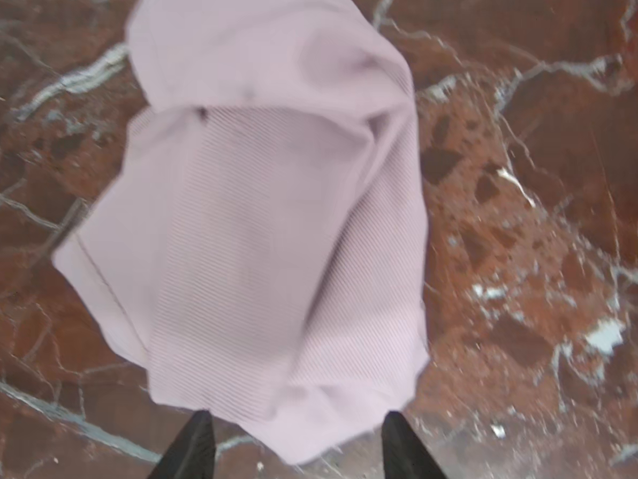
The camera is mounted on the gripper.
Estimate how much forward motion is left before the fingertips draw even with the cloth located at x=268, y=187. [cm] 9.8
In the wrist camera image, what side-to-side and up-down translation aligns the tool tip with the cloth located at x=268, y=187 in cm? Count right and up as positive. [-1.4, 2.8]
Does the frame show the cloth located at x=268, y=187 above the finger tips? yes
